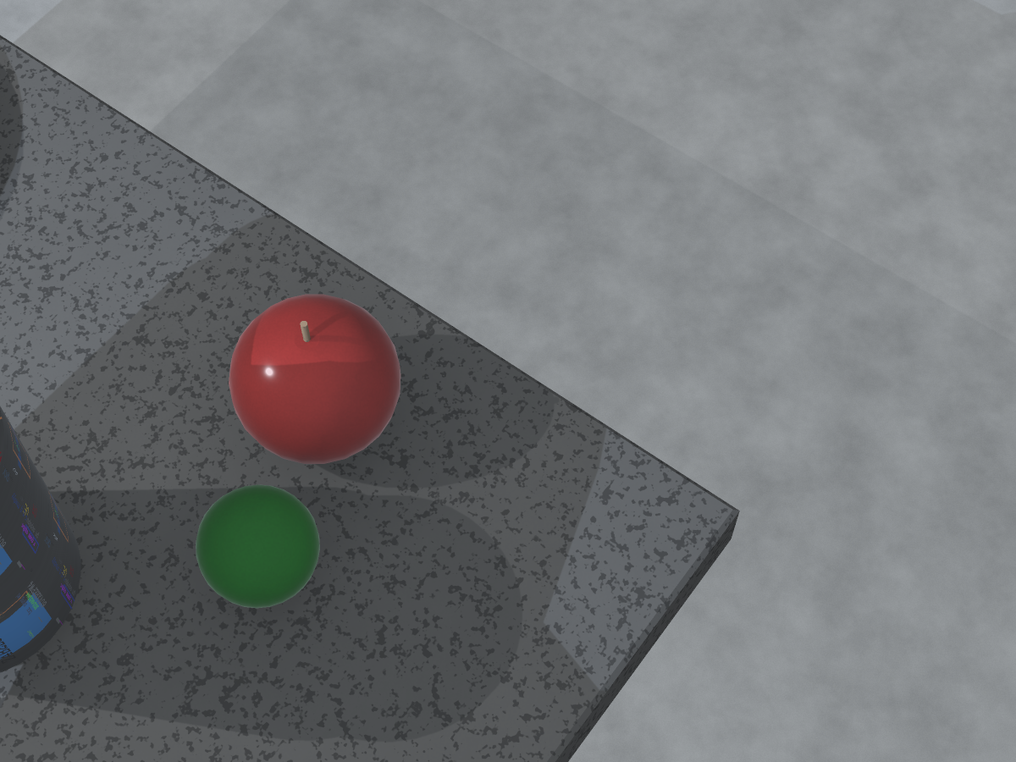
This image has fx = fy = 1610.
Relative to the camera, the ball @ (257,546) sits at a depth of 21 in.
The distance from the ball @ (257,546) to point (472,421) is 4 in.
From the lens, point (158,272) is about 25 in away.
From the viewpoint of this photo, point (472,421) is 24 in away.
